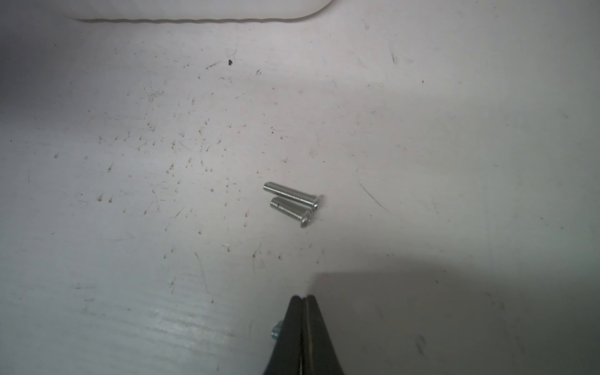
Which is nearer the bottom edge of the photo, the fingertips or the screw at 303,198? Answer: The fingertips are nearer the bottom of the photo than the screw at 303,198.
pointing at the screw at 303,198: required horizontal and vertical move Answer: Approximately 0.001 m to the right and 0.030 m up.
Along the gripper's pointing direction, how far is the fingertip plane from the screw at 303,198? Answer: Roughly 0.038 m ahead of the tips.
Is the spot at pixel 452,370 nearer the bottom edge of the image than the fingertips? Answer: Yes.
